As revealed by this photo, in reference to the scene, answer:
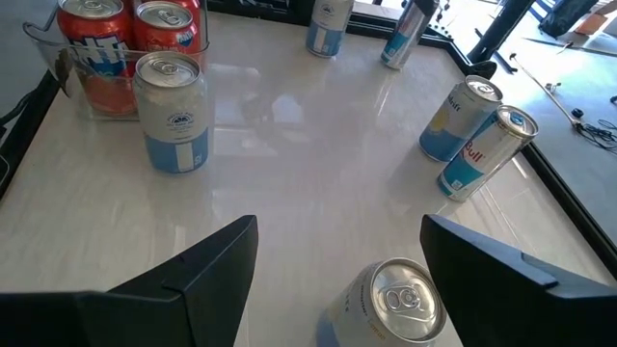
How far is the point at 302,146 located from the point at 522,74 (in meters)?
3.454

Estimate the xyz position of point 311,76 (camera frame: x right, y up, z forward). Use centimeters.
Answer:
(-0.4, 17.3, 54.7)

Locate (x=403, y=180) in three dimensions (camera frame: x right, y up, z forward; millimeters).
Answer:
(126, -8, 443)

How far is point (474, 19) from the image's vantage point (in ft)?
11.252

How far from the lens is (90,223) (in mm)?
301

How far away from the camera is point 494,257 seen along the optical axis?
0.071 m

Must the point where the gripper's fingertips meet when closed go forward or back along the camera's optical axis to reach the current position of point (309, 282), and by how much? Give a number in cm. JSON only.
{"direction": "forward", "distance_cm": 20.8}

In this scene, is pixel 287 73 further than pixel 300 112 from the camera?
Yes

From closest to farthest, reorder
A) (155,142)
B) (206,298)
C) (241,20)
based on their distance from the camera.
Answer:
(206,298) → (155,142) → (241,20)

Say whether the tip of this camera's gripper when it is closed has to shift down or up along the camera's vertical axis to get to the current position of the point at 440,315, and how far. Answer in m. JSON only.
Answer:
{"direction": "down", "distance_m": 0.071}

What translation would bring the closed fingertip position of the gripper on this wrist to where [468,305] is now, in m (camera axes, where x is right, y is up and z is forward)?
(0.029, -0.015, -0.030)

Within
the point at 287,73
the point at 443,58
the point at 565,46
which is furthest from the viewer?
the point at 565,46

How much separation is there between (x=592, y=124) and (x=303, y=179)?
3350 mm

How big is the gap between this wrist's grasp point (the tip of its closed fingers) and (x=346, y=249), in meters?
0.252

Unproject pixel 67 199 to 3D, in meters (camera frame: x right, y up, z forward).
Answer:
(-0.247, -0.024, 0.310)

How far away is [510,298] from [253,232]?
70 mm

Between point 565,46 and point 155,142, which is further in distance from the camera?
point 565,46

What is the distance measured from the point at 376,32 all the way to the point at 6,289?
28.57 inches

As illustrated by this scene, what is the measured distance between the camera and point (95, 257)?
0.283 metres

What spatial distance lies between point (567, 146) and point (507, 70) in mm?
1017

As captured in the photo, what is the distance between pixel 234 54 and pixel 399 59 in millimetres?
312

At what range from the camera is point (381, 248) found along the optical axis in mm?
364

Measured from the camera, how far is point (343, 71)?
0.584 metres

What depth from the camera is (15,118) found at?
0.347 m

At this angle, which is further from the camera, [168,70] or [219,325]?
[168,70]

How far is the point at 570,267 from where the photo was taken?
417 millimetres

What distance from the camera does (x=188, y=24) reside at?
0.331m
